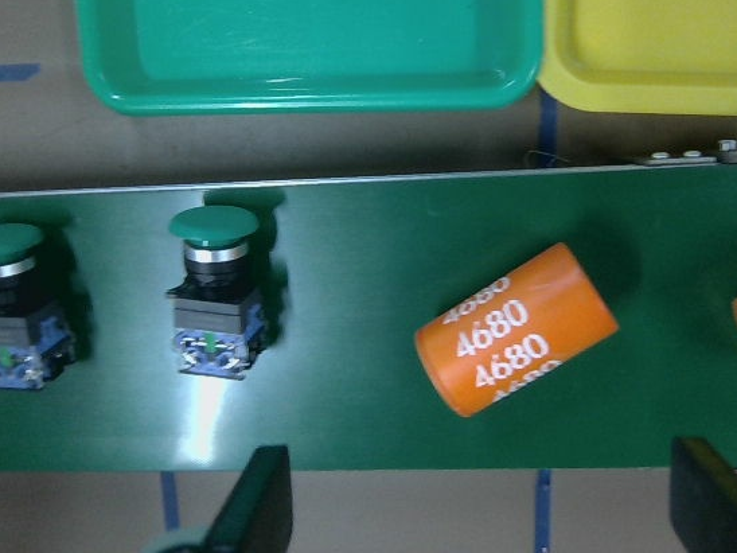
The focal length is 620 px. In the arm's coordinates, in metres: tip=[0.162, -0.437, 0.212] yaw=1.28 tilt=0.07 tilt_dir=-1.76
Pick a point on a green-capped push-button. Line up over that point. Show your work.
Green-capped push-button: pixel (210, 226)
Spot straight below the gripper: (478, 342)
Offset right in the picture ~ -0.124 m
Offset up in the picture ~ 0.048 m
Picture right, in the arm's axes = (cos(yaw), sin(yaw)) = (cos(1.28), sin(1.28)) = (0.287, 0.958)
Picture up, in the arm's axes = (-sin(yaw), cos(yaw)) = (-0.958, 0.287)
Move = offset right * picture right + offset up * picture up = -0.124 * (0.287, 0.958) + 0.048 * (-0.958, 0.287) = (-0.082, -0.105) m
New position = tip + move = (0.162, -0.437) + (-0.082, -0.105) = (0.080, -0.542) m
Length of the move = sqrt((-0.082)**2 + (-0.105)**2) = 0.133 m
Lined up before moving (within 0.02 m)? 0.133 >= 0.02, so no
